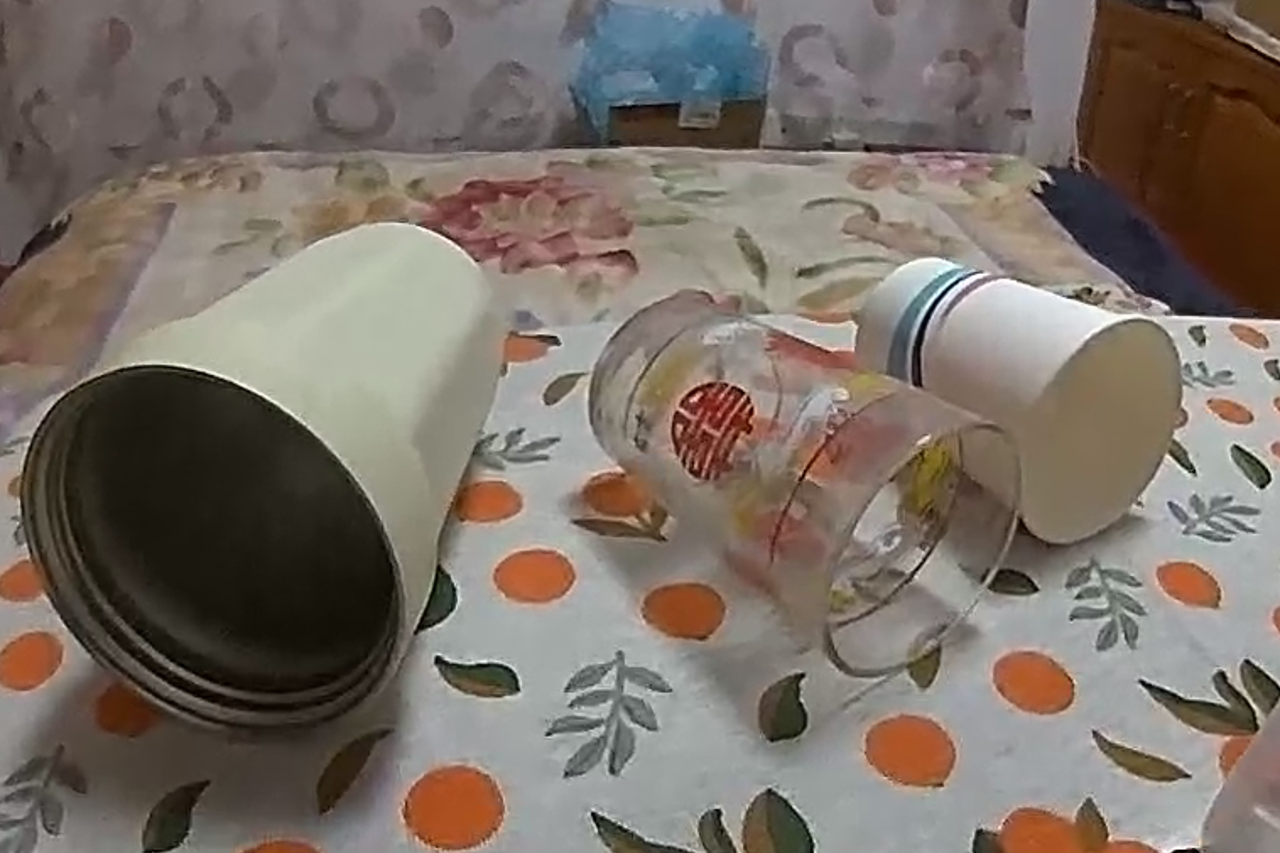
Is the translucent plastic cup near column 846, row 490 narrow enough to fit between fingers that open to 30mm? Answer: no
In the frame, is the translucent plastic cup near column 846, row 490 to the right or to the left of the paper cup near column 1079, row 384? Answer: left
